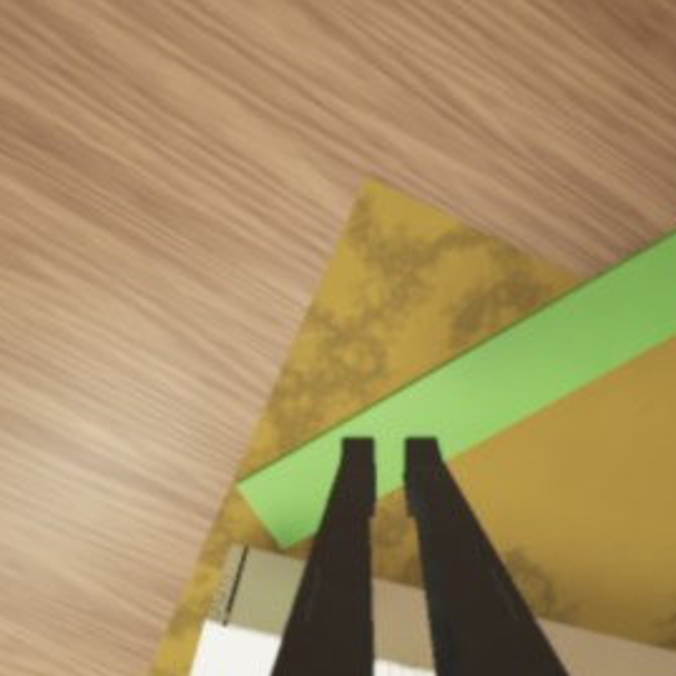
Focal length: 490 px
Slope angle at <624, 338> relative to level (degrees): 0
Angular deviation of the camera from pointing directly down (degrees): 15
